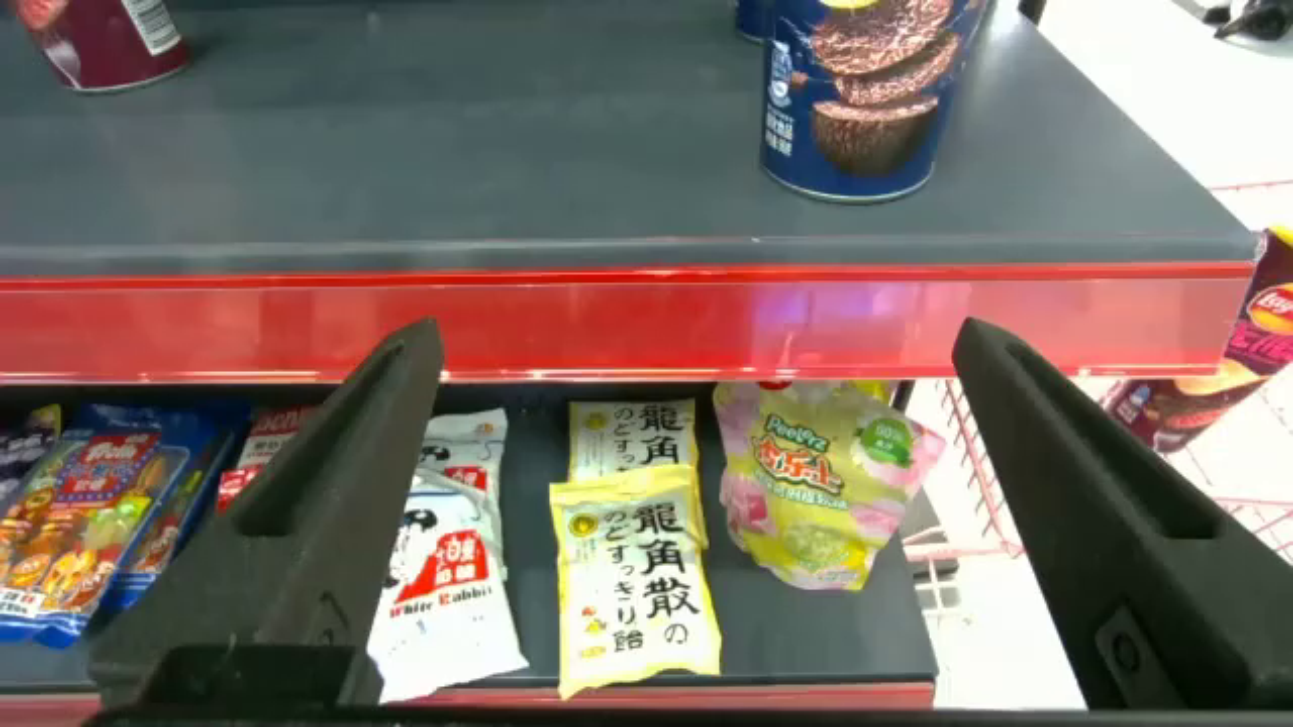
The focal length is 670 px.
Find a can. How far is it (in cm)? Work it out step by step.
Location: (863, 57)
Edges: (766, 100), (950, 100)
Size in pixels = 950 - 766 = 184 px
Physical size: about 5.9 cm
Depth = focal length * physical size / size in pixels = 670 * 5.9 / 184 = 21.5 cm
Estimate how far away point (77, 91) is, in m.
0.356
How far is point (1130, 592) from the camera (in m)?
0.078
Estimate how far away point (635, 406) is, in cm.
67.6
